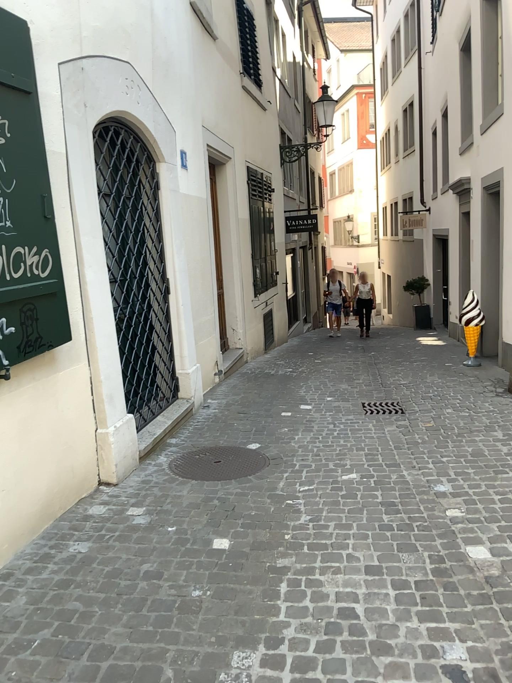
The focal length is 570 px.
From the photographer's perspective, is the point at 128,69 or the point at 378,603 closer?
the point at 378,603

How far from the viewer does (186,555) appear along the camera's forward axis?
2.76m

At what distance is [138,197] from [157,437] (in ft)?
6.41

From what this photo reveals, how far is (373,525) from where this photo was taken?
117 inches

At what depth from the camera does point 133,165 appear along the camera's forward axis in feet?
14.8

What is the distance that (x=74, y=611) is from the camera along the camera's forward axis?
2346 millimetres

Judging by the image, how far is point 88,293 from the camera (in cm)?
354

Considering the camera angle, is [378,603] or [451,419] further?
[451,419]

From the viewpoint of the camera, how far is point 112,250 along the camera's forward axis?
4.04 meters

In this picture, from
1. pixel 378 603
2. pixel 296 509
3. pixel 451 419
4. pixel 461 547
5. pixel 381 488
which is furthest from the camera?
pixel 451 419

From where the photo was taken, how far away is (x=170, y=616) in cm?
229

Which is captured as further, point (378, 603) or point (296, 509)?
point (296, 509)

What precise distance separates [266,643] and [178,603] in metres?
0.45

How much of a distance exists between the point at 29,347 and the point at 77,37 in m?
1.94

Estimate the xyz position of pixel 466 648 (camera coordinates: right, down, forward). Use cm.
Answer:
(75, 111, 204)

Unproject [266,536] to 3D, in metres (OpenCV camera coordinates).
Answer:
(0.05, 1.01, 2.93)

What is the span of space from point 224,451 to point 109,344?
3.97ft

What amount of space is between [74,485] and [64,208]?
63.8 inches

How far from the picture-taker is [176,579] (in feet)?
8.38

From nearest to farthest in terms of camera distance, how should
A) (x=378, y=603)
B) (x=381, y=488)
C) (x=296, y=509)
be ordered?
(x=378, y=603) < (x=296, y=509) < (x=381, y=488)

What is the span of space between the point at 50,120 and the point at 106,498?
7.21 ft

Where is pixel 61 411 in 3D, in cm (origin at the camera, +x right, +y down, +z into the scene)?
(-112, 41, 325)

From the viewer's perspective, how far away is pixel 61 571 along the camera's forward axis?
2637mm
